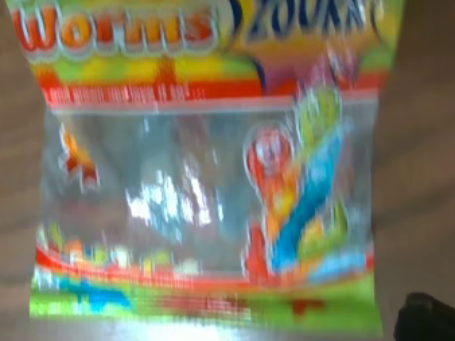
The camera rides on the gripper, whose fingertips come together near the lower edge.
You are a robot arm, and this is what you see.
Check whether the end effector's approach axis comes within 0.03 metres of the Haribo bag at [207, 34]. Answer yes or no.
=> no
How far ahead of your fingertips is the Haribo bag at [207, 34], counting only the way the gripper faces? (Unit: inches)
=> 2.4
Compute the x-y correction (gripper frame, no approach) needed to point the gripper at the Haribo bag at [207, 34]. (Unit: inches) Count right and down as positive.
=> 0.3, -2.1
